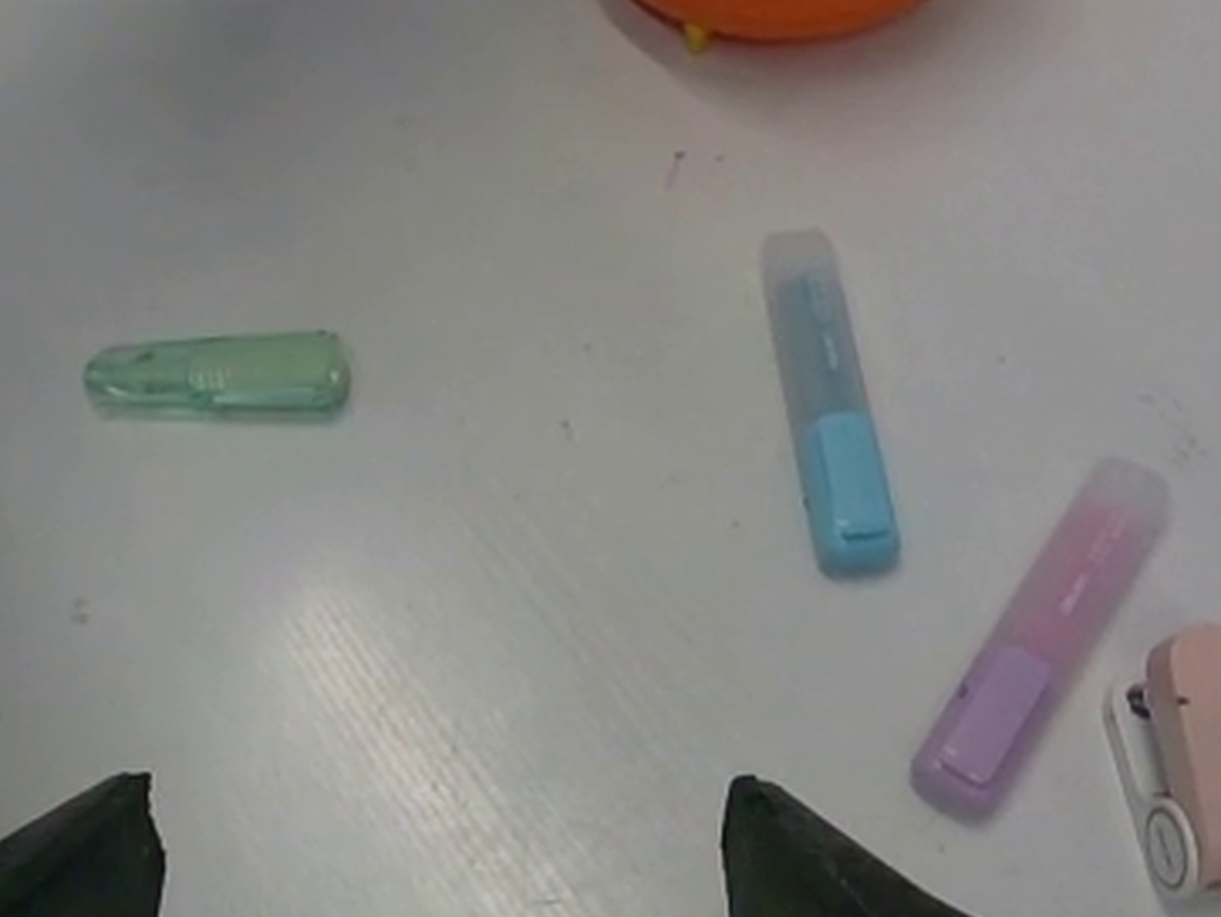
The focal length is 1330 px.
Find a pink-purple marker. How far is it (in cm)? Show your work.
Location: (1037, 682)
Edge pixels: (1003, 614), (1081, 662)
Apparent span = √((1081 − 1003)² + (662 − 614)²) = 92 px
Physical span ≈ 2.4 cm
Distance from the camera = focal length × physical span / apparent span = 1330 × 2.4 / 92 = 34.7 cm
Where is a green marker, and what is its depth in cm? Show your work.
Location: (217, 375)
Edge pixels: (86, 375), (349, 375)
Apparent span = 349 − 86 = 263 px
Physical span ≈ 8.7 cm
Distance from the camera = focal length × physical span / apparent span = 1330 × 8.7 / 263 = 44.0 cm
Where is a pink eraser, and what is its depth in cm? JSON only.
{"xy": [1212, 756], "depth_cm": 32.3}
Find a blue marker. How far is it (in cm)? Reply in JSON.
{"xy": [834, 450], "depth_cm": 38.8}
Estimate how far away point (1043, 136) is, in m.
0.449
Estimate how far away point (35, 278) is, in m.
0.458
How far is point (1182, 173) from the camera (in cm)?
43.7
